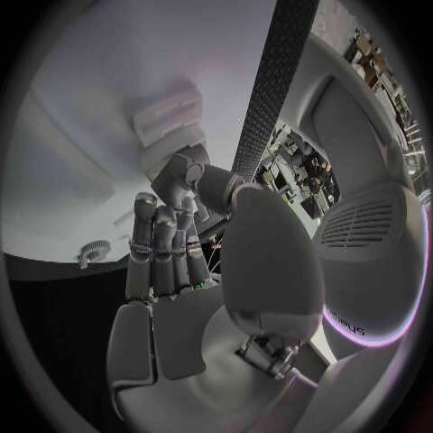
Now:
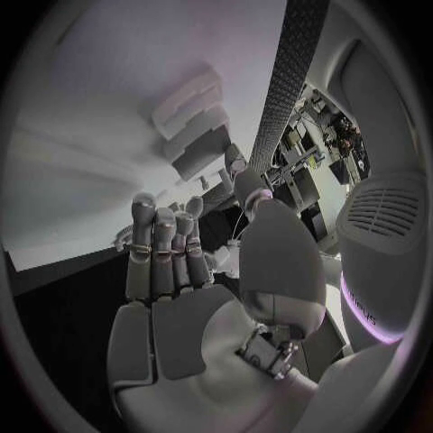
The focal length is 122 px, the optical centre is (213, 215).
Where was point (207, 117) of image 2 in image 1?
[185, 133]
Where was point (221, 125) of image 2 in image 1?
[198, 143]
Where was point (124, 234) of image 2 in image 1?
[89, 250]
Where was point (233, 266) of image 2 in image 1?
hidden
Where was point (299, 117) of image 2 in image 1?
[273, 159]
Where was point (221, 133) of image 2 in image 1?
[197, 151]
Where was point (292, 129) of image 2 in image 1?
[266, 169]
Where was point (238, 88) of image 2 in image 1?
[217, 112]
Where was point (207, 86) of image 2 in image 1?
[189, 101]
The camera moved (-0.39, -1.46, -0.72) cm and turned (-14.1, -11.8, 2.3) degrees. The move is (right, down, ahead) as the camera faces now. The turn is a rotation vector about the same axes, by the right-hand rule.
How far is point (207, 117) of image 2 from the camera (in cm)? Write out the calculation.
Same point in image 1: (185, 133)
Lens distortion: too large to triangulate
Estimated depth ~ 9.8 cm
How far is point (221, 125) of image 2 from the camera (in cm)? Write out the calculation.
Same point in image 1: (198, 143)
Lens distortion: too large to triangulate
Estimated depth ~ 10.4 cm
